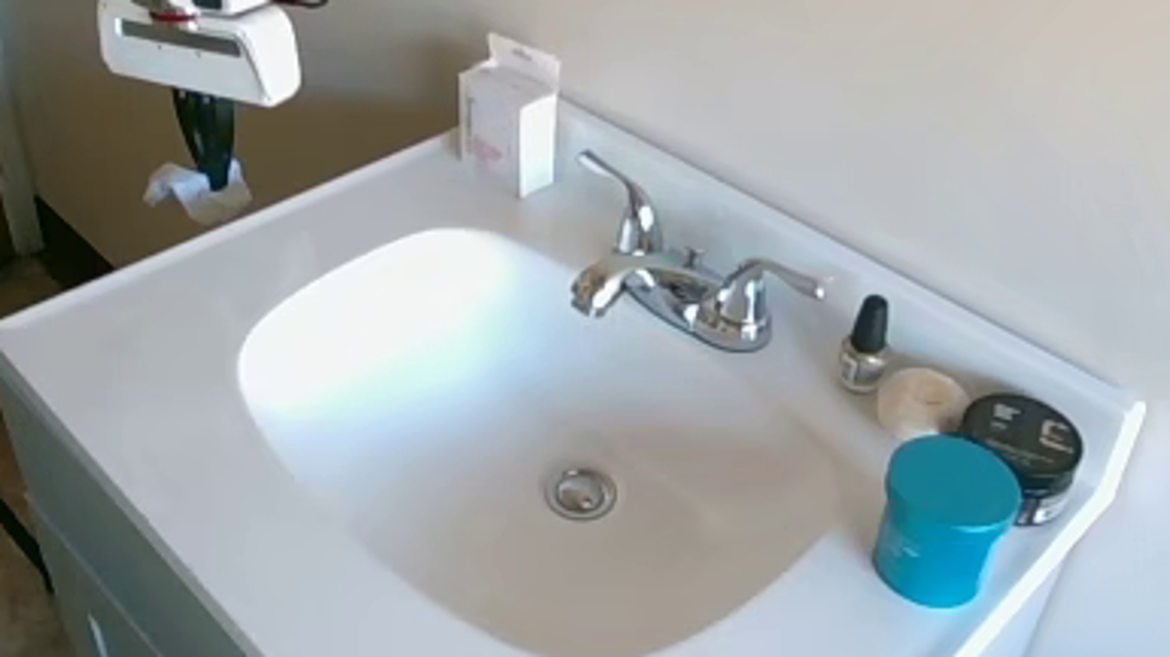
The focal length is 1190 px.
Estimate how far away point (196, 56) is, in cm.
98.2
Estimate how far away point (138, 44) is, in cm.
101.4
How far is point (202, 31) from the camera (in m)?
0.970
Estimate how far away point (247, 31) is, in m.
0.930
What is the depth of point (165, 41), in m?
0.995
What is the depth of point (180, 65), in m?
0.997
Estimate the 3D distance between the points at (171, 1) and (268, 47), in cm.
8.3
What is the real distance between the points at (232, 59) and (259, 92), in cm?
3.5
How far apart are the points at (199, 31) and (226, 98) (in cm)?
6.7
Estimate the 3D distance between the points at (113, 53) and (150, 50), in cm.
4.9
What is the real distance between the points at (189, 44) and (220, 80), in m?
0.041
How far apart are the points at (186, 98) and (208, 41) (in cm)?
7.4
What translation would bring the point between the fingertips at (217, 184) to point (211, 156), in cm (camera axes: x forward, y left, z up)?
-2.8, -0.2, 2.3
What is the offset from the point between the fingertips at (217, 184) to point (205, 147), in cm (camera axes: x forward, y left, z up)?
-2.9, 0.3, 3.1
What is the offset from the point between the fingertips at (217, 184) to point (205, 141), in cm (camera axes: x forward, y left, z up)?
-3.2, 0.2, 3.6
